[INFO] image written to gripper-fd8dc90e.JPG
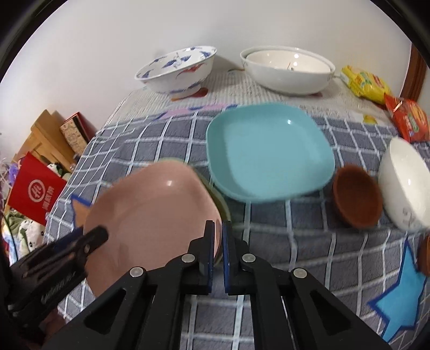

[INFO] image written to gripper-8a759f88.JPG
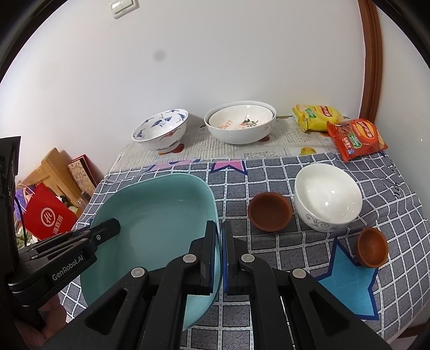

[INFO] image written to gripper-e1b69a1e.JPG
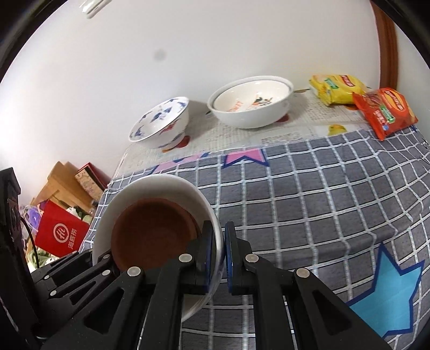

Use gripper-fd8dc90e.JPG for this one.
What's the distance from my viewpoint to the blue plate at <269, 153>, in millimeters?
197 mm
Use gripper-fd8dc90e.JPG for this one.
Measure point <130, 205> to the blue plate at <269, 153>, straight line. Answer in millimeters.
173 mm
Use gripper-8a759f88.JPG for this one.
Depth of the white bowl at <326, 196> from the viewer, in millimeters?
250 mm
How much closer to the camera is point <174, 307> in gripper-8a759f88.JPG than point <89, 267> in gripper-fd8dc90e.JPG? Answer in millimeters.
60 mm
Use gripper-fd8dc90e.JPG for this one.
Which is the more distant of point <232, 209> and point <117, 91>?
point <117, 91>
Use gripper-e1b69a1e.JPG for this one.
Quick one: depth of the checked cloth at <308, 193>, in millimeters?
213 mm
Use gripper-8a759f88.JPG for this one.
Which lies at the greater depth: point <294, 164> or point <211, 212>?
point <294, 164>
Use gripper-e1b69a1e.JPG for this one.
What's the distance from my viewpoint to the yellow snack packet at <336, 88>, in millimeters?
266 mm
